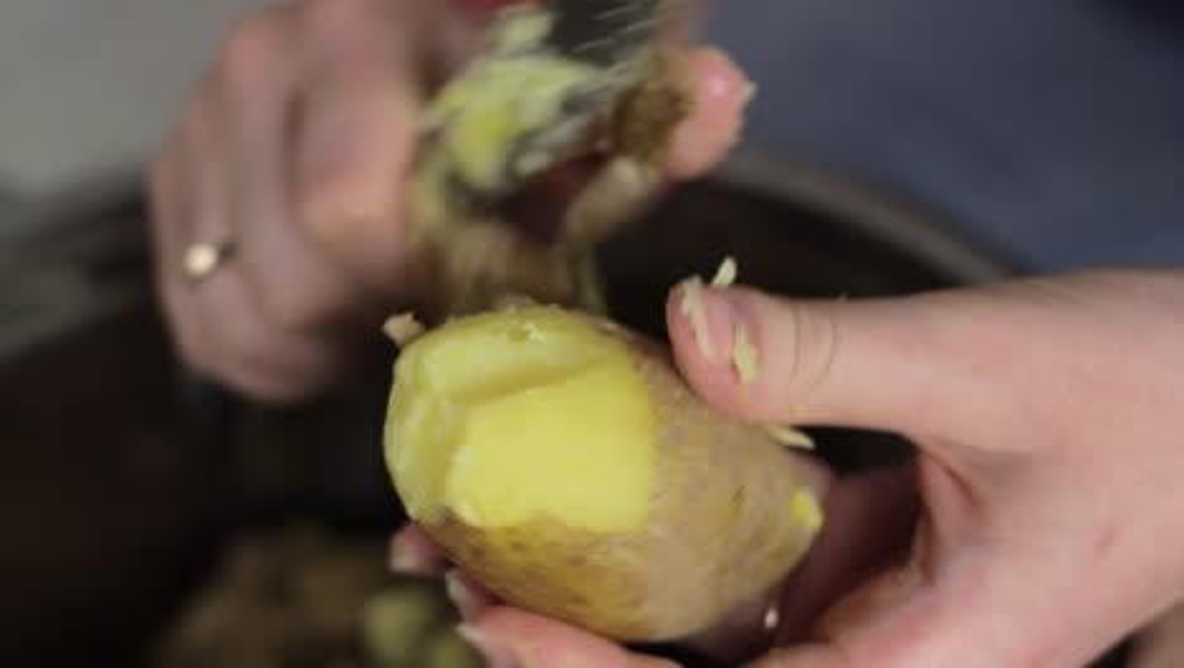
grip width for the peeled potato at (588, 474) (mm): 46
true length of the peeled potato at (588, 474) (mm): 69
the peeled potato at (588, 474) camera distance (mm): 355
